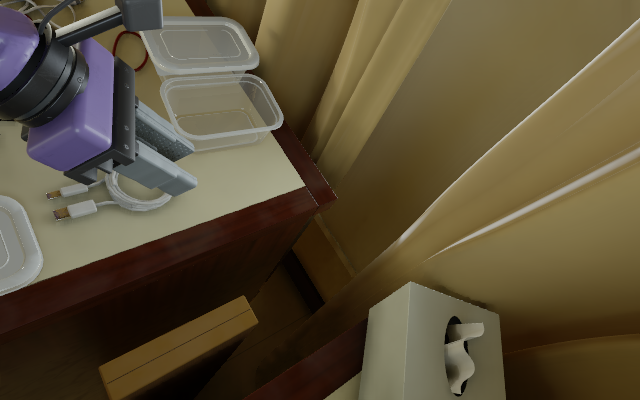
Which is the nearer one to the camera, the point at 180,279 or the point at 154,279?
the point at 154,279

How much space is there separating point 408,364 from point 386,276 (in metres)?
0.157

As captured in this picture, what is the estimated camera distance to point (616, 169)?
0.786 feet

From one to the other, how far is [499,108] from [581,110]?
30.5cm

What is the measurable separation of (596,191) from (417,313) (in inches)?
7.47

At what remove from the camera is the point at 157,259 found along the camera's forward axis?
406 mm

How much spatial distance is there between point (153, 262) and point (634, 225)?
40.1 centimetres

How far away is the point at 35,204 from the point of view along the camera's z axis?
0.391 metres

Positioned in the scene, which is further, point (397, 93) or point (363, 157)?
point (363, 157)

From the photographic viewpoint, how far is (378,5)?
45.9cm

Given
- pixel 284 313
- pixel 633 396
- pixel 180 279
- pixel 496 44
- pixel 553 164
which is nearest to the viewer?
pixel 553 164

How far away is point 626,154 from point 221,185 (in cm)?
38.3

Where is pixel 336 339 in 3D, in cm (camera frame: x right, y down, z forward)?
(1.8, 14.9, 43.0)

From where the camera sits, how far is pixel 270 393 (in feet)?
1.243

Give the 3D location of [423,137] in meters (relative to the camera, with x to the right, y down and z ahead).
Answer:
(0.177, -0.107, 0.689)

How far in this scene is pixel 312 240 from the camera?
1137mm

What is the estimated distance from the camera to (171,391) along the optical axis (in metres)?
0.539

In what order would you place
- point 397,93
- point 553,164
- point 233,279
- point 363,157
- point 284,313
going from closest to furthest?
point 553,164
point 233,279
point 397,93
point 363,157
point 284,313

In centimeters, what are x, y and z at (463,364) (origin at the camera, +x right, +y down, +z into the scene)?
(12.9, 14.7, 36.1)

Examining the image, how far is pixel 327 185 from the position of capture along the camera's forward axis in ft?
1.769

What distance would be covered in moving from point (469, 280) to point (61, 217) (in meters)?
0.400

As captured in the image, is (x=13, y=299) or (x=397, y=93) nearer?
(x=13, y=299)

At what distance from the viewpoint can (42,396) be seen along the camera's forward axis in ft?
1.953
